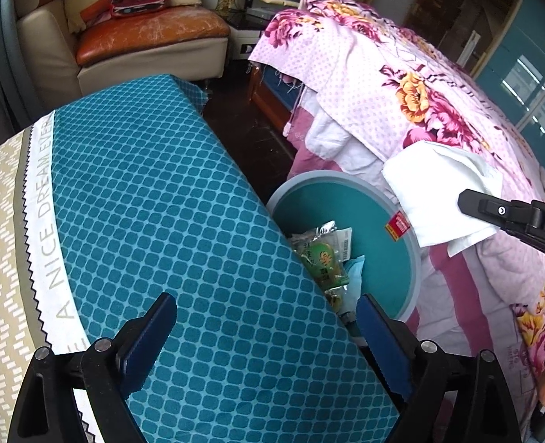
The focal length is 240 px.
(1) If you measured from the camera, would the surface at (287, 295) or the surface at (234, 144) be closer?
Solution: surface at (287, 295)
(2) Check the photo: how much farther is the surface at (220, 179) than the surface at (253, 393)? Answer in inches. Number only.
Solution: 3.1
(3) Of the surface at (430, 182) and the surface at (156, 92), which is a longer way from the camera?
Solution: surface at (156, 92)
(4) How far into the scene is the surface at (285, 275), counting from the camera? Answer in inches. Number only.
Solution: 7.4
(5) need distance the surface at (287, 295) to the surface at (285, 275)
Answer in inches. Number only.
Solution: 0.6
(6) Q: distance between the surface at (234, 144) and the surface at (430, 182)? Answer in inches. Number only.
Solution: 36.4
(7) Find the distance between the surface at (253, 393) and the surface at (220, 179). Answer in inches. Number only.
Solution: 7.1
